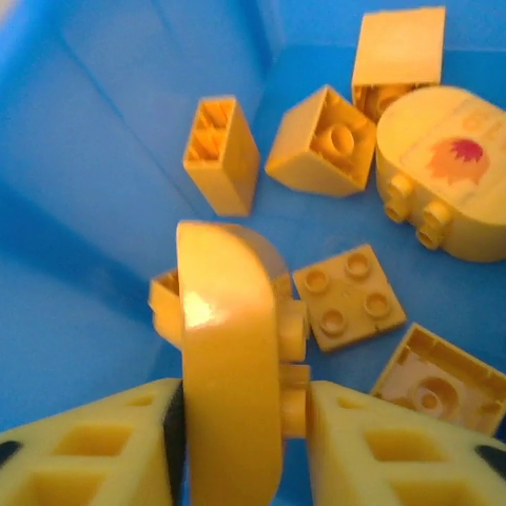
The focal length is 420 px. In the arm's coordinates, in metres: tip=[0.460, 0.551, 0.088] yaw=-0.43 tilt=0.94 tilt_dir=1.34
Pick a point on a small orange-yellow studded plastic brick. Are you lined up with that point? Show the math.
Small orange-yellow studded plastic brick: at (349, 295)
Where the gripper would land if lowered straight down: (246, 401)
Error right in the picture: about 0.025 m
Error up in the picture: about 0.041 m
Picture right, in the arm's axes = (cos(yaw), sin(yaw)) = (cos(-0.43), sin(-0.43)) = (0.909, -0.417)
Picture up, in the arm's axes = (-sin(yaw), cos(yaw)) = (0.417, 0.909)
Move = error right * picture right + error up * picture up = 0.025 * (0.909, -0.417) + 0.041 * (0.417, 0.909) = (0.040, 0.027) m
Goal = tip + move = (0.460, 0.551) + (0.040, 0.027) = (0.500, 0.578) m
Length of the move = sqrt(0.040^2 + 0.027^2) = 0.048 m
Lined up (within 0.02 m)? 0.048 >= 0.02, so no
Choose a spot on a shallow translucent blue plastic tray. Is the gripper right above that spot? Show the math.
Shallow translucent blue plastic tray: at (49, 189)
Where the gripper would land if lowered straight down: (246, 401)
Error right in the picture: about -0.048 m
Error up in the picture: about 0.052 m
Picture right, in the arm's axes = (cos(yaw), sin(yaw)) = (cos(-0.43), sin(-0.43)) = (0.909, -0.417)
Picture up, in the arm's axes = (-sin(yaw), cos(yaw)) = (0.417, 0.909)
Move = error right * picture right + error up * picture up = -0.048 * (0.909, -0.417) + 0.052 * (0.417, 0.909) = (-0.022, 0.067) m
Goal = tip + move = (0.460, 0.551) + (-0.022, 0.067) = (0.438, 0.618) m
Length of the move = sqrt((-0.022)^2 + 0.067^2) = 0.071 m
Lined up (within 0.02 m)? 0.071 >= 0.02, so no
